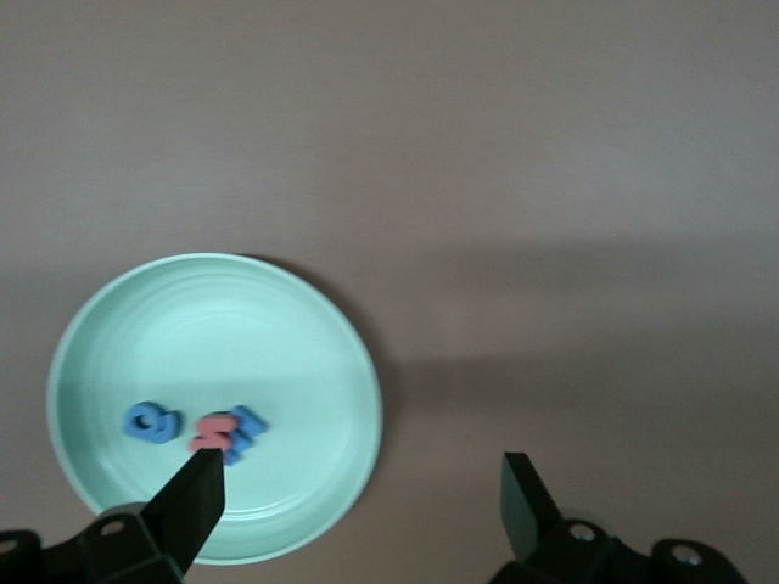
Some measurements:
1. In a straight line, how far is the rounded blue letter from the fingertips? Roughly is fine. Tell me briefly.
I'd put it at 21 cm.
2. how far ahead along the gripper direction is the green plate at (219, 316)
Roughly is fine. Tell me briefly.
14 cm more.
3. can u tell if the green plate is left or right of gripper
Tell me briefly.
I'm going with left.
